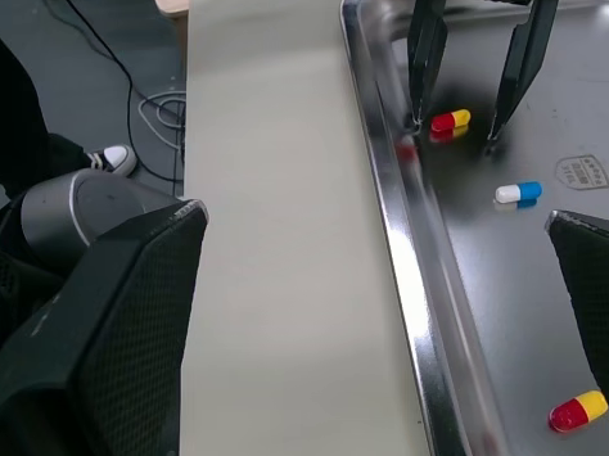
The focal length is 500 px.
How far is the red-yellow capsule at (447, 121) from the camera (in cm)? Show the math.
Real span ≈ 2.0 cm
Endpoints: (430, 125), (469, 116)
Span in the image = √((469 − 430)² + (125 − 116)²) = 40 px
Distance = focal length × real span / span in the image = 500 × 2.0 / 40 = 25.0 cm
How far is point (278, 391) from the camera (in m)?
0.178
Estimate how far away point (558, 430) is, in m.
0.164
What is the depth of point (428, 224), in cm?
21.5
